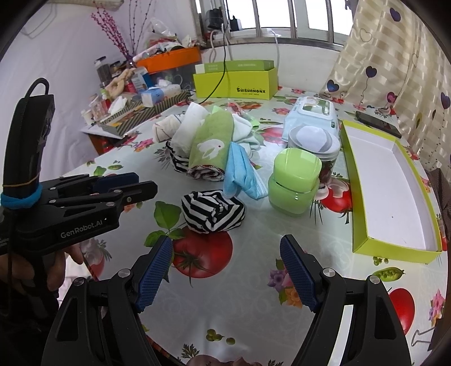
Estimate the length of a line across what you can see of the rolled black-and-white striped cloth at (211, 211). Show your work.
True span ≈ 6.9 cm
Opposite edges: (182, 213), (245, 209)
Span in the image = √((245 - 182)² + (213 - 209)²) = 63 px
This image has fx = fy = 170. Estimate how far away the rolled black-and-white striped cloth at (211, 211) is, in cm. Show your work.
Distance = focal length · true span / span in the image = 170 · 6.9 / 63 = 18.6 cm
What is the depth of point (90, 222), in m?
0.087
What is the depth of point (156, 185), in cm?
17.1
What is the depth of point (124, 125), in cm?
44.5
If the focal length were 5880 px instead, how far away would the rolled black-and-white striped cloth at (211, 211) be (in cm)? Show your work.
Distance = focal length · true span / span in the image = 5880 · 6.9 / 63 = 644.0 cm
